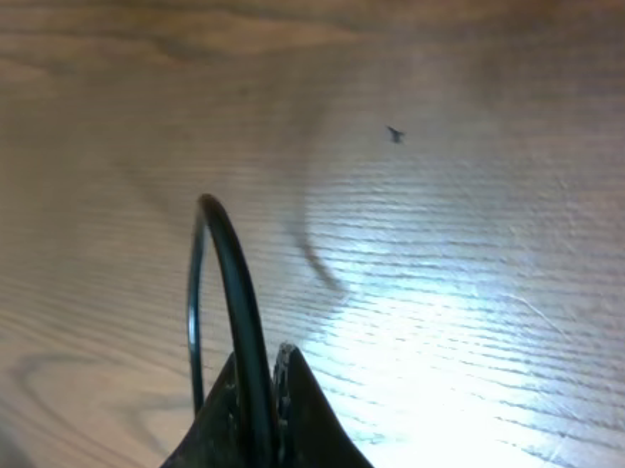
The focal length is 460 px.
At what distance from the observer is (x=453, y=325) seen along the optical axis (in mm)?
204

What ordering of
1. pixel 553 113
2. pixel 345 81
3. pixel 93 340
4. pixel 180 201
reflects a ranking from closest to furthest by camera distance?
pixel 553 113 < pixel 345 81 < pixel 180 201 < pixel 93 340

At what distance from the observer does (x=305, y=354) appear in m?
0.234

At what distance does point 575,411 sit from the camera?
0.196 m

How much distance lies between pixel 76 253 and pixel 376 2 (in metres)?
0.222

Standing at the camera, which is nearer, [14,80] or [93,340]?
[14,80]

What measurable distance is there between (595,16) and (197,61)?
156 millimetres

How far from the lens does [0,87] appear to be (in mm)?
263

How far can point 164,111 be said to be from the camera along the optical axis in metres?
0.226

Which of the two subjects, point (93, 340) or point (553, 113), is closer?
point (553, 113)

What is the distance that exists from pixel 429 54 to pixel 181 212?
13.9 cm

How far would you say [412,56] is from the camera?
7.17 inches

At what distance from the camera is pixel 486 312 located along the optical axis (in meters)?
0.198

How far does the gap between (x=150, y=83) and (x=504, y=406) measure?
22.1 cm

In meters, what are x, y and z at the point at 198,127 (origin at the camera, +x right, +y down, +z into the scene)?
(-0.056, -0.053, 0.222)

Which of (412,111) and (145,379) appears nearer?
(412,111)

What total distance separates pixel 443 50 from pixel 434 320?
11.0 cm

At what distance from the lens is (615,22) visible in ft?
0.524

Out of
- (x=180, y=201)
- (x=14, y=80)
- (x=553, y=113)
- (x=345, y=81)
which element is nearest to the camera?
(x=553, y=113)

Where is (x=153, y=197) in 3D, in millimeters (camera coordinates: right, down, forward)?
(-87, -20, 243)

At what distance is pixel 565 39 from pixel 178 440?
0.285m

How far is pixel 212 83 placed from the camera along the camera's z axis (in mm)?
213

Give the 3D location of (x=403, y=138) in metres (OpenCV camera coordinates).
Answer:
(0.036, -0.038, 0.191)
